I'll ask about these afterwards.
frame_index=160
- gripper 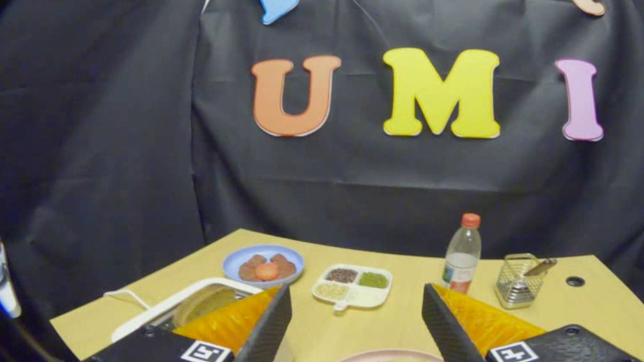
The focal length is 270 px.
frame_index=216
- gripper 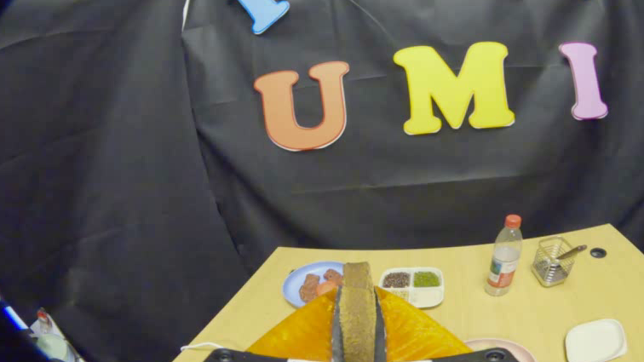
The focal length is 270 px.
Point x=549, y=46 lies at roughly 54.1 centimetres from the camera.
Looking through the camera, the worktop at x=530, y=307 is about 40.2 centimetres away.
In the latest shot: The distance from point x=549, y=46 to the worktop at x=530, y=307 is 89.2 centimetres.
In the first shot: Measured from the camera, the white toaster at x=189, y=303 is 26.8 centimetres away.
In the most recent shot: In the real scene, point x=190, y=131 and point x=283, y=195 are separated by 44.5 centimetres, point to point.
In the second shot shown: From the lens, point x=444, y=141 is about 77.4 centimetres away.
